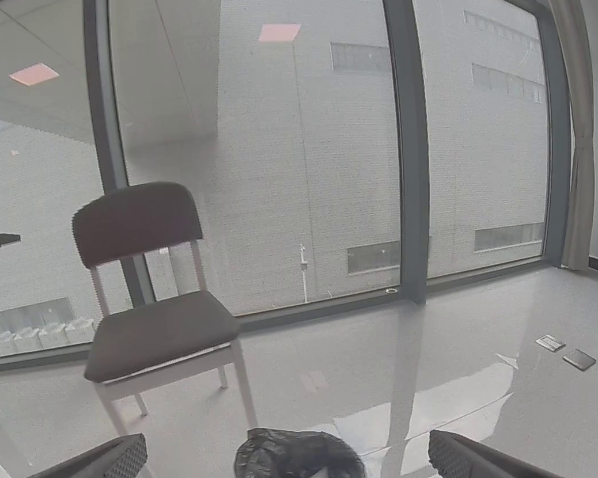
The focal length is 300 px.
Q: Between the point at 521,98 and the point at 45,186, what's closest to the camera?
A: the point at 45,186
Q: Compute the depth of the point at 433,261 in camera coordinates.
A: 1.78m
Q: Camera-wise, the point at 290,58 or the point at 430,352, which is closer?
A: the point at 430,352
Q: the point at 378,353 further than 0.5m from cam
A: yes
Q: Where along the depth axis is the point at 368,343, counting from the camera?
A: 1.31m
